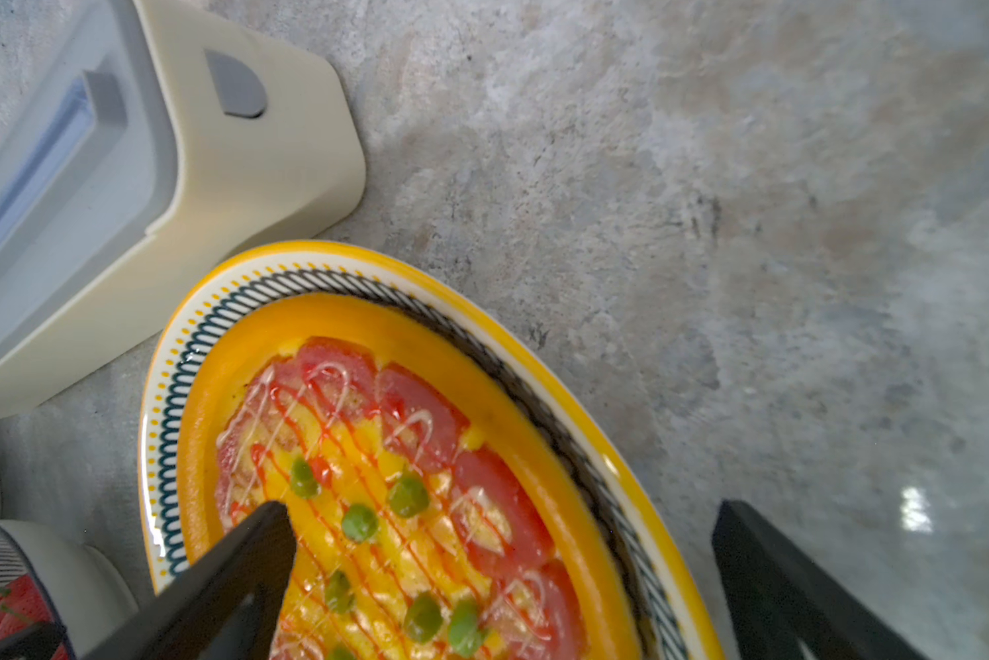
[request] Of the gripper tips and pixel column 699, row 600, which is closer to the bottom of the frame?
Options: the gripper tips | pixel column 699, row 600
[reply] pixel column 699, row 600
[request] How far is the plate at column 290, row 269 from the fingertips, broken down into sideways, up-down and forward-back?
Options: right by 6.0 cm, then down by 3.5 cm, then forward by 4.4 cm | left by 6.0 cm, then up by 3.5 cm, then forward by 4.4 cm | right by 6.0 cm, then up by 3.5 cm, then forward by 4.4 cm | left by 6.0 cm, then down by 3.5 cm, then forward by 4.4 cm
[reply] left by 6.0 cm, then up by 3.5 cm, then forward by 4.4 cm
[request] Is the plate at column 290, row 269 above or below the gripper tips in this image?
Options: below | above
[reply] above
